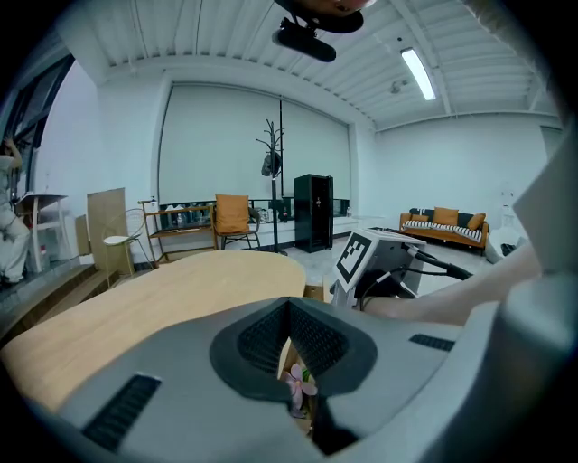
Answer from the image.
Operator: Range to the surface at (220,301)?
Robot: 0.25 metres
Operator: The surface at (183,134) is how far from the camera?
Robot: 1.29 metres
Operator: What's the z-distance of the surface at (161,231) from the camera?
Robot: 1.19 metres
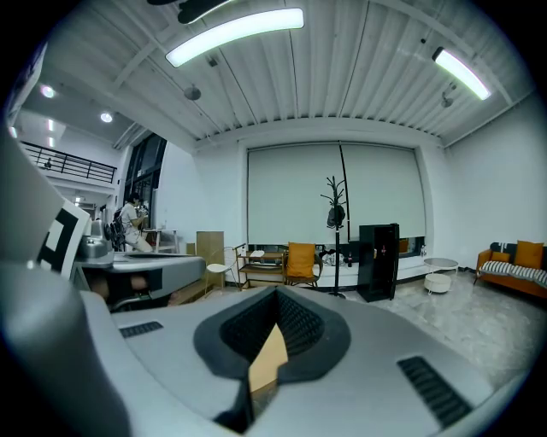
Operator: Range to the coat stand at (335,212)?
Robot: 1.62 metres
Operator: The orange chair at (300,261) is how far from the camera?
Robot: 1.72 metres
Operator: What's the z-distance of the surface at (254,210) from the camera?
Robot: 2.25 metres
